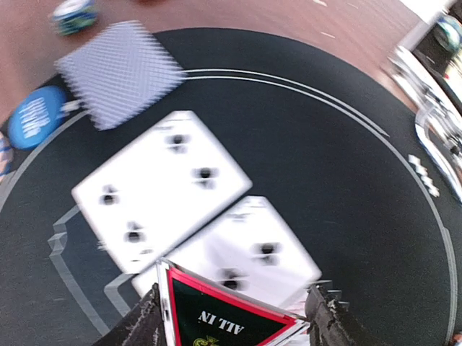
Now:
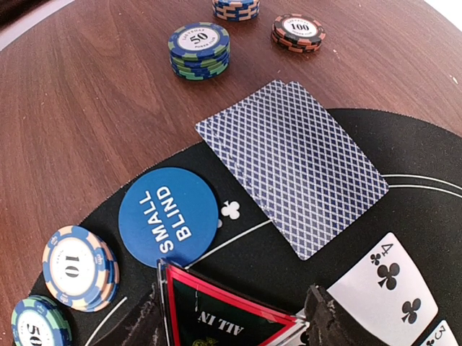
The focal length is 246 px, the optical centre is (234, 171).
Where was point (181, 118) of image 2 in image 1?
[59, 59]
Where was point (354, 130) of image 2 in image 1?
[169, 43]
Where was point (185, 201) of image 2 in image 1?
[49, 103]
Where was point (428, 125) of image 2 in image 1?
[255, 33]
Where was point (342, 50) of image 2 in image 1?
out of view
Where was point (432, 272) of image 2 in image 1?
[235, 143]
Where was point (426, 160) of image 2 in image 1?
[242, 57]
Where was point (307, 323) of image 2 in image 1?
on the gripper
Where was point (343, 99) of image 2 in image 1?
[171, 25]
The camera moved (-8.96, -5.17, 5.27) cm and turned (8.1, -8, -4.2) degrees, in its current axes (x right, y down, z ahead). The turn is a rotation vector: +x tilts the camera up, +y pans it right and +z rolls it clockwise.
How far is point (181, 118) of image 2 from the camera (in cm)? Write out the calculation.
In image 1: (59, 59)
Lens distortion: too large to triangulate
Depth by eye ≈ 13.7 cm
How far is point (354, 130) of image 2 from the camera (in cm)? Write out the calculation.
In image 1: (169, 43)
Lens distortion: too large to triangulate
Depth by eye ≈ 13.2 cm
